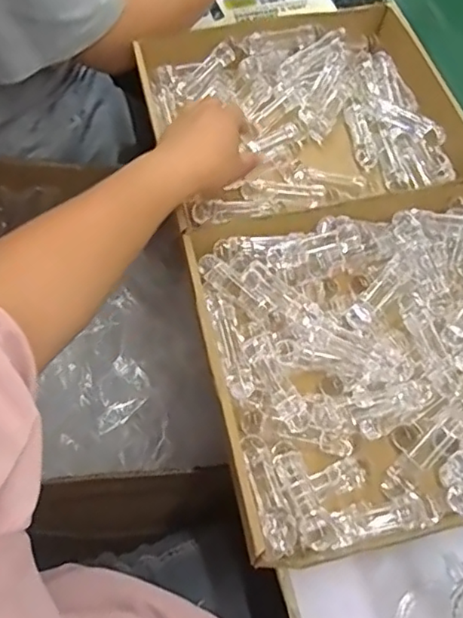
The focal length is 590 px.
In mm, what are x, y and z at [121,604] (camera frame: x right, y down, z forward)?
(-94, 252, 504)

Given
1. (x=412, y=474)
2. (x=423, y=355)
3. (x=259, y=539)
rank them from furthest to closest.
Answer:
(x=423, y=355), (x=412, y=474), (x=259, y=539)

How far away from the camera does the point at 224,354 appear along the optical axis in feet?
1.562

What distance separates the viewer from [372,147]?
61.2 cm

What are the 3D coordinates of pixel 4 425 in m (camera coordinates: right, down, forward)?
(-0.134, 0.069, 0.349)

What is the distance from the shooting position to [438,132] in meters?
0.590

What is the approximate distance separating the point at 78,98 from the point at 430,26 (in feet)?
1.608

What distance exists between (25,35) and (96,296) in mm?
328

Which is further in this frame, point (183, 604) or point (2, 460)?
point (183, 604)

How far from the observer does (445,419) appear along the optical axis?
0.455m

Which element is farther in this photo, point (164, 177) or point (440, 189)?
point (440, 189)

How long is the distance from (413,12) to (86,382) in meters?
0.653

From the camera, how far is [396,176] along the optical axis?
1.933 feet

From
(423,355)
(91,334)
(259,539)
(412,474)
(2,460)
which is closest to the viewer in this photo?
(2,460)

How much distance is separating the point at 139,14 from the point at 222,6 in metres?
0.153

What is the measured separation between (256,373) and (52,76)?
1.822 feet

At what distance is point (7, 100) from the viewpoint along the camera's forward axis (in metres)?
0.768

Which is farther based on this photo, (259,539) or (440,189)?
(440,189)

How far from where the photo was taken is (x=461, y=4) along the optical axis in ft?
2.610

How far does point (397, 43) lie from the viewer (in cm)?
68.5

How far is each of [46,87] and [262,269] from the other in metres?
0.481

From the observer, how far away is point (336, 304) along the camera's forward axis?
53.2cm

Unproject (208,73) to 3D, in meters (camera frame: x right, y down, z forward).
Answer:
(-0.026, -0.263, 0.651)
